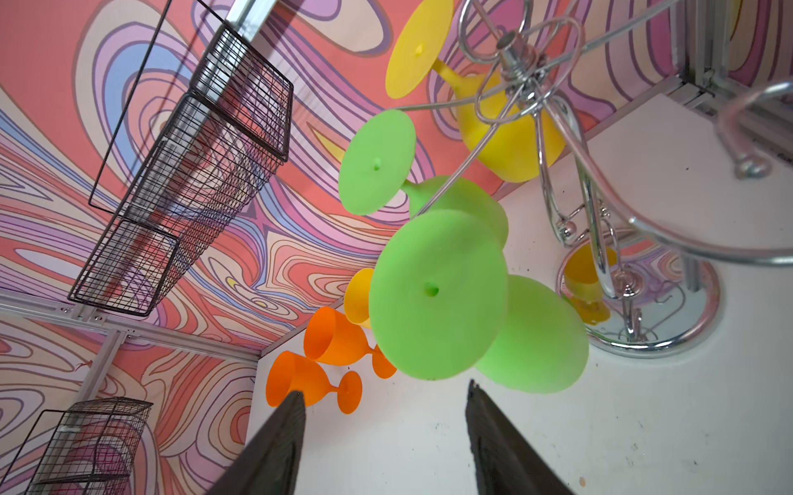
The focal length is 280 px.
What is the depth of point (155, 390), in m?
0.74
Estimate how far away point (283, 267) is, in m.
0.67
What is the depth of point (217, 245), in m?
0.60
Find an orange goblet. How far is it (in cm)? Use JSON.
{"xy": [295, 373], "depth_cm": 46.1}
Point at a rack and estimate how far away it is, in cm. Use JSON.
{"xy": [524, 62], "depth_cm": 13.9}
